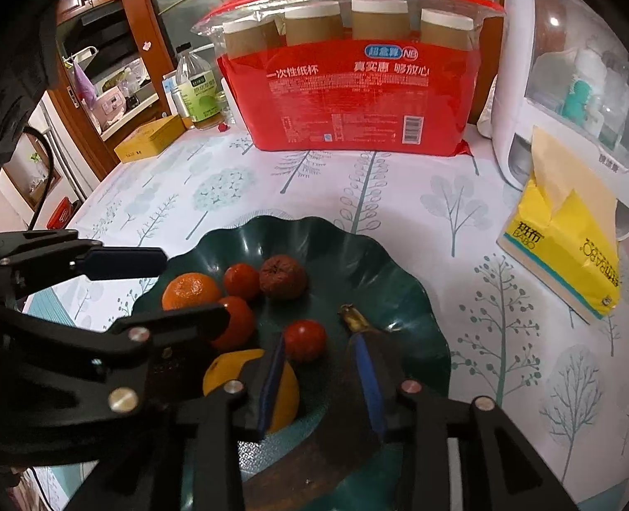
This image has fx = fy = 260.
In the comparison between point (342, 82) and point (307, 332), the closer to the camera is point (307, 332).
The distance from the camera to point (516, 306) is 15.3 cm.
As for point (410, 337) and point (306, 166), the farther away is point (306, 166).
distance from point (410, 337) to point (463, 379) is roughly 5.3 cm
